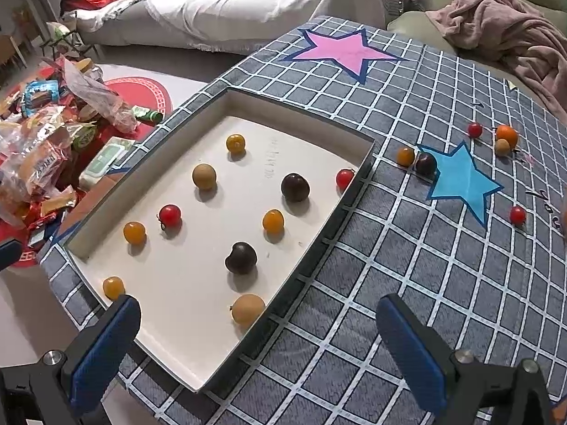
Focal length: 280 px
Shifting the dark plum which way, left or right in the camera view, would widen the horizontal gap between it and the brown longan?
right

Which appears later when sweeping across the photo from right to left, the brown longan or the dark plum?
the brown longan

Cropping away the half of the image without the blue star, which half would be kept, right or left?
right

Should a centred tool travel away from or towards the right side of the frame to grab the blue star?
towards

